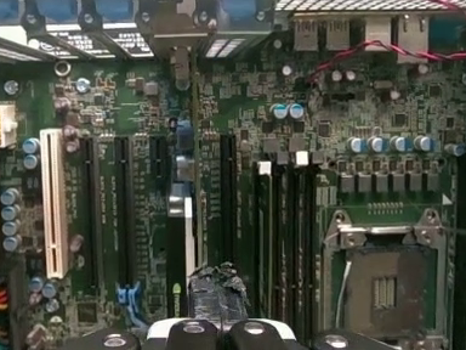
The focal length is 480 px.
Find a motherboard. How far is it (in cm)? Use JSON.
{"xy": [285, 162], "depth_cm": 26.9}
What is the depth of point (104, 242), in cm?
28.7
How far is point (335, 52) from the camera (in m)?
0.276
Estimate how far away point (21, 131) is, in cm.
28.1
